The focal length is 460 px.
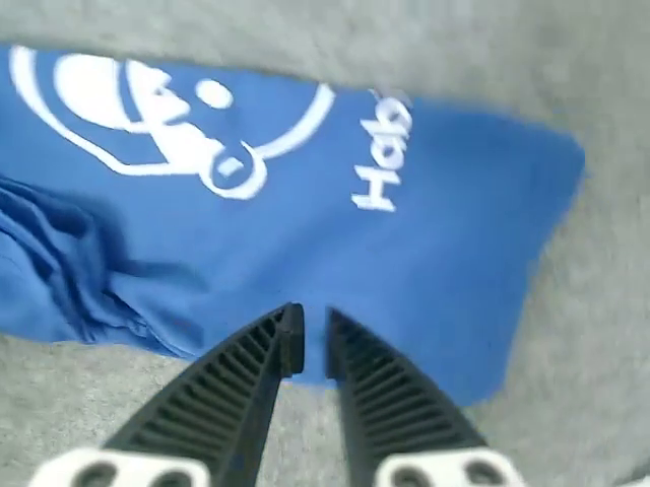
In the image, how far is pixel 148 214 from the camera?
0.22 m

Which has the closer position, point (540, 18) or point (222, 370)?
point (222, 370)

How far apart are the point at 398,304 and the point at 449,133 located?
8.5 cm

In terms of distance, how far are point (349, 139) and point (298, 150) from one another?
0.98 inches

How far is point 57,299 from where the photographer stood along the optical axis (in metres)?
0.20

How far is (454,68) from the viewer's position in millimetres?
210

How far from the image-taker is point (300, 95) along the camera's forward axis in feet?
0.69

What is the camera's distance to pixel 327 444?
247mm

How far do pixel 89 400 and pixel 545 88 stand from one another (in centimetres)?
27.3

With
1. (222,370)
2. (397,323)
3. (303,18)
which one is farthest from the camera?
(397,323)

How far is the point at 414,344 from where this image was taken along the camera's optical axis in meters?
0.23

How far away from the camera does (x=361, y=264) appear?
22.2 centimetres

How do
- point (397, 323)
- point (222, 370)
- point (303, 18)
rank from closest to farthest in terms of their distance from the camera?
point (222, 370)
point (303, 18)
point (397, 323)

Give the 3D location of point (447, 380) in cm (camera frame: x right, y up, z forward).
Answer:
(5.7, -7.0, 23.4)

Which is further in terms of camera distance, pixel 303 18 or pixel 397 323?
pixel 397 323

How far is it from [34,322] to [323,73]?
17.1 centimetres

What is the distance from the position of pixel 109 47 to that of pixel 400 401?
0.654ft

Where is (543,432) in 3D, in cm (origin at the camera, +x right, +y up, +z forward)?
(11.3, -10.2, 24.8)

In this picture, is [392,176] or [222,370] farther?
[392,176]

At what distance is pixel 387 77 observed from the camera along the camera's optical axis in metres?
0.21

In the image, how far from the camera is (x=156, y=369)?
0.24 meters

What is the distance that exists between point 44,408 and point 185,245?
118 millimetres

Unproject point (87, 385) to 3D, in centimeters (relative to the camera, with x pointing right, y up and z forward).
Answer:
(-12.7, -7.3, 23.6)
